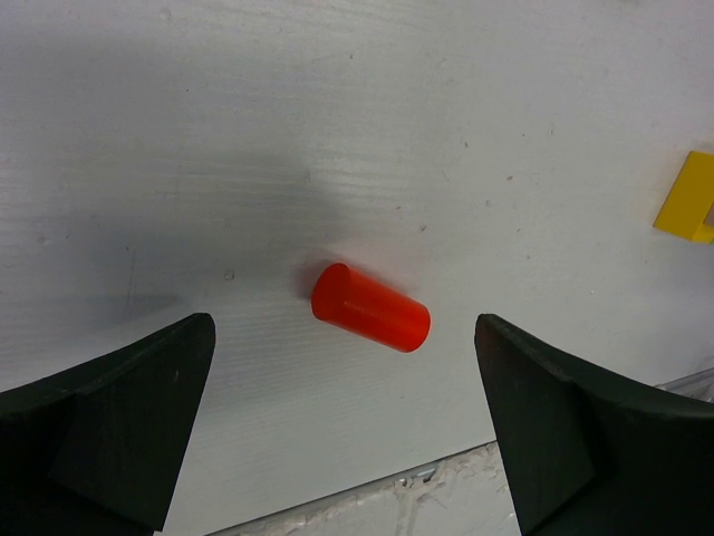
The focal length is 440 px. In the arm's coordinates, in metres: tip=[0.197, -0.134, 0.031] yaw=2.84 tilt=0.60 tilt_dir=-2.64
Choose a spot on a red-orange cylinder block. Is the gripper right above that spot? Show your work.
Red-orange cylinder block: at (350, 300)
Spot straight below the gripper: (308, 302)
Offset right in the picture ≈ 0.012 m
Offset up in the picture ≈ 0.004 m
Picture right, in the arm's axes = (cos(yaw), sin(yaw)) = (cos(2.84), sin(2.84)) = (-0.955, 0.297)
Picture up, in the arm's axes = (-sin(yaw), cos(yaw)) = (-0.297, -0.955)
Move = offset right × picture right + offset up × picture up = 0.012 × (-0.955, 0.297) + 0.004 × (-0.297, -0.955) = (-0.013, 0.000) m
Target = tip + move = (0.197, -0.134) + (-0.013, 0.000) = (0.184, -0.134) m
Distance to move = √((-0.013)² + 0.000²) = 0.013 m
Lined up (within 0.02 m)? 0.013 < 0.02, so yes
